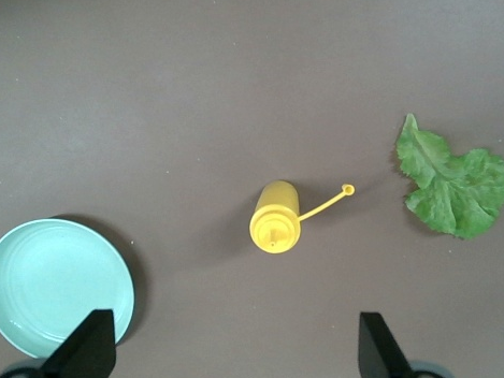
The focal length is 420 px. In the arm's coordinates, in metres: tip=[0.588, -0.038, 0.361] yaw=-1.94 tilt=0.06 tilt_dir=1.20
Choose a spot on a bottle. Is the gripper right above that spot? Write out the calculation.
Bottle: at (276, 215)
Spot straight below the gripper: (268, 203)
Error right in the image: about 0.008 m
Error up in the image: about -0.007 m
Image right, in the arm's axes = (cos(yaw), sin(yaw)) = (cos(-1.94), sin(-1.94)) = (-0.361, -0.933)
Image up, in the arm's axes = (-sin(yaw), cos(yaw)) = (0.933, -0.361)
Move = error right * image right + error up * image up = 0.008 * (-0.361, -0.933) + (-0.007) * (0.933, -0.361) = (-0.009, -0.005) m
Target = tip + move = (0.588, -0.038) + (-0.009, -0.005) = (0.579, -0.043) m
Distance to move = sqrt((-0.009)^2 + (-0.005)^2) = 0.010 m
Lined up (within 0.02 m)? 0.010 < 0.02, so yes
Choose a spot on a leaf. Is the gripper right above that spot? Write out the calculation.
Leaf: at (455, 185)
Spot straight below the gripper: (268, 203)
Error right in the image: about 0.221 m
Error up in the image: about 0.000 m
Image right, in the arm's axes = (cos(yaw), sin(yaw)) = (cos(-1.94), sin(-1.94)) = (-0.361, -0.933)
Image up, in the arm's axes = (-sin(yaw), cos(yaw)) = (0.933, -0.361)
Move = error right * image right + error up * image up = 0.221 * (-0.361, -0.933) + 0.000 * (0.933, -0.361) = (-0.080, -0.206) m
Target = tip + move = (0.588, -0.038) + (-0.080, -0.206) = (0.508, -0.244) m
Distance to move = sqrt((-0.080)^2 + (-0.206)^2) = 0.221 m
Lined up (within 0.02 m)? 0.221 >= 0.02, so no
